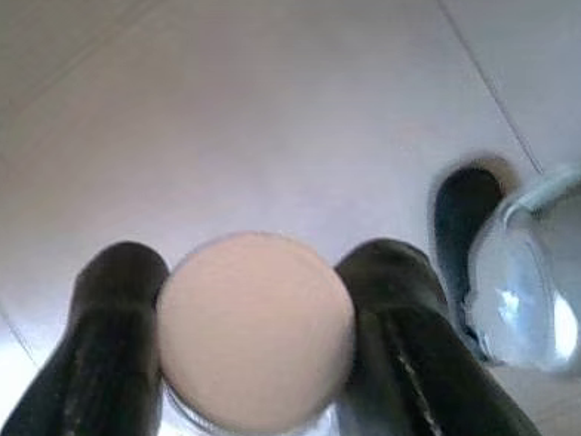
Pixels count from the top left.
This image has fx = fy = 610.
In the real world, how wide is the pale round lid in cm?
2.6

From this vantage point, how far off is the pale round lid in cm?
8.4

